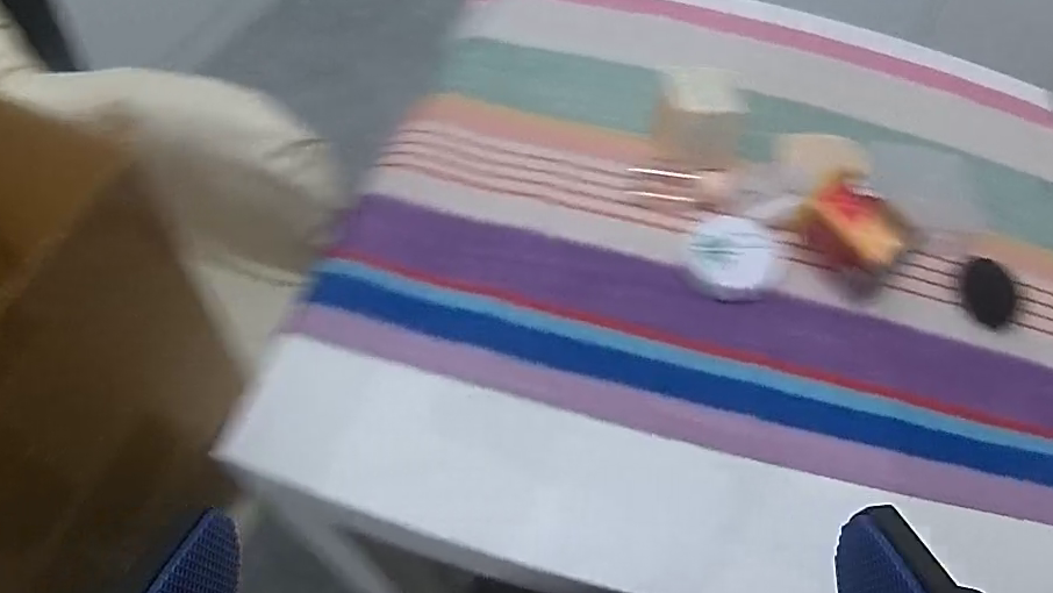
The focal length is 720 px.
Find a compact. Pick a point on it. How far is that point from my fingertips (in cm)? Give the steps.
Where the fingertips would meet: pixel (534, 493), depth ≈ 13.1 cm
Compact: pixel (729, 257), depth ≈ 40.6 cm
Forward = object depth − fingertip depth = 40.6 − 13.1 = 27.5 cm
Right of the fingertips ≈ 11.3 cm
Down from the fingertips ≈ -6.4 cm
Distance = √(forward² + right² + down²) = √(27.5² + 11.3² + (-6.4)²) = 30.4 cm
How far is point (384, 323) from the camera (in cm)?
39.9
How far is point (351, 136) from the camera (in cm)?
118.6
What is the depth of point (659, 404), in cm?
36.9
